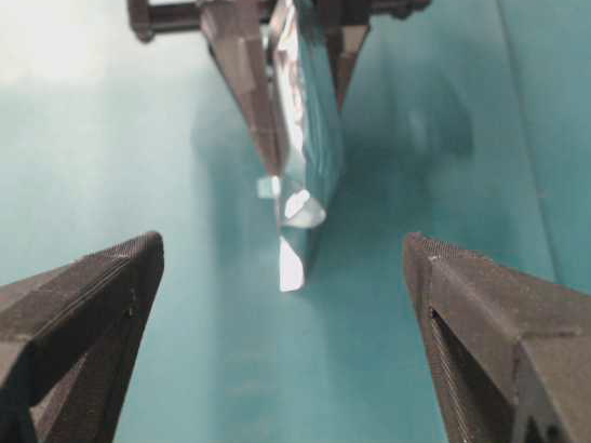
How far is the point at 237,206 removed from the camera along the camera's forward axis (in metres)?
0.392

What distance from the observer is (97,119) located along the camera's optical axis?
1.343 feet

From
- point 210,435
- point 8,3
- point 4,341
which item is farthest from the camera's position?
point 8,3

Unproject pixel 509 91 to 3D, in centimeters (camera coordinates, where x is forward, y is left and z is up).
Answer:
(41.7, -12.7, 7.7)

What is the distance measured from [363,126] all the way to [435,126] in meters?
0.042

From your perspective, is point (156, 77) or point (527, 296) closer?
point (527, 296)

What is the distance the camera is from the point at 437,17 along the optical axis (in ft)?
1.421

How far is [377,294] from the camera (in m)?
0.377

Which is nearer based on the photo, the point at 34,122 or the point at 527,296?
the point at 527,296

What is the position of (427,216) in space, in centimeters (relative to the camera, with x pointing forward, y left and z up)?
(39.1, -7.3, 0.3)

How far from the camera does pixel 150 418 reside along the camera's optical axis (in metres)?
0.356

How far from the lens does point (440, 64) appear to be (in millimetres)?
422

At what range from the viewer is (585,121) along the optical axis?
411mm

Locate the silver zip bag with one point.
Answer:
[309,150]

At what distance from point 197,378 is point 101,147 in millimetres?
144

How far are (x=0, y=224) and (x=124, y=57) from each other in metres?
0.122

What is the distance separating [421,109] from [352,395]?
17.0cm

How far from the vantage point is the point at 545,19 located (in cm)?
43.3
